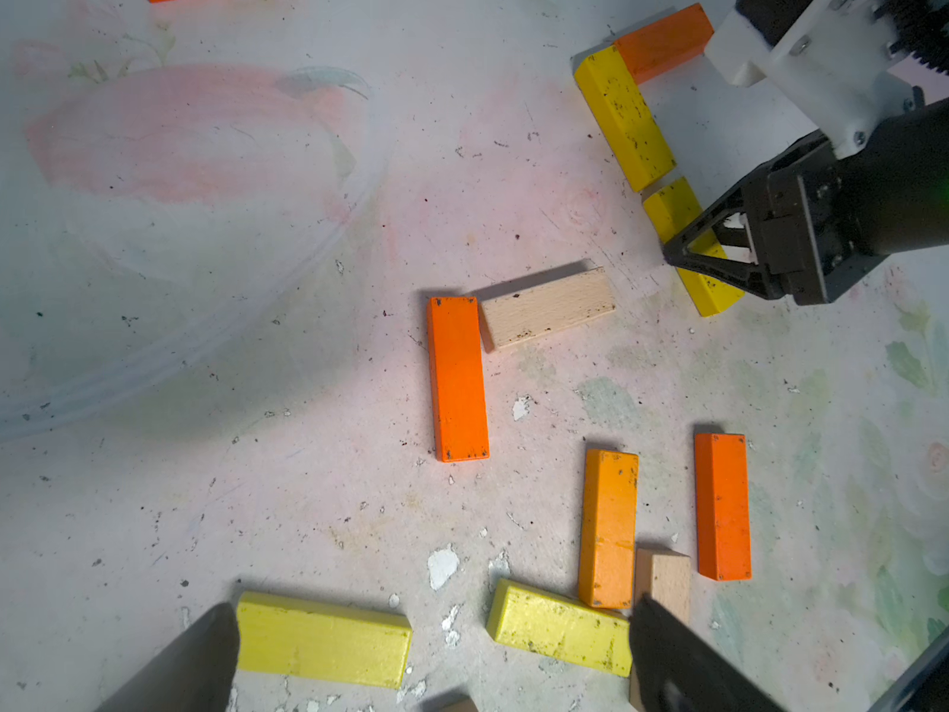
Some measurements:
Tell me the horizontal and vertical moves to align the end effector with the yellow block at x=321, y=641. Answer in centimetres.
left by 5.7, down by 11.3
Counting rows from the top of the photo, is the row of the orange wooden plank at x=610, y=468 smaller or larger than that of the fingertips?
smaller
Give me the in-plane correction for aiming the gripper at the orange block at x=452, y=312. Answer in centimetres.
right by 1.0, up by 1.4
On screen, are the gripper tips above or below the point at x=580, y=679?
above
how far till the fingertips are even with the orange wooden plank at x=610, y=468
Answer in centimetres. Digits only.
13.1
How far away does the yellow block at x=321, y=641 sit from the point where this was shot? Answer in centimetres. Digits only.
20.1
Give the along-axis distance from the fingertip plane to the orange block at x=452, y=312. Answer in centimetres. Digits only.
15.8
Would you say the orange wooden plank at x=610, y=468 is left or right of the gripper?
right
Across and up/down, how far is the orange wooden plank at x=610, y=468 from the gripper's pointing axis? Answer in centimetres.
right by 10.7, down by 6.9
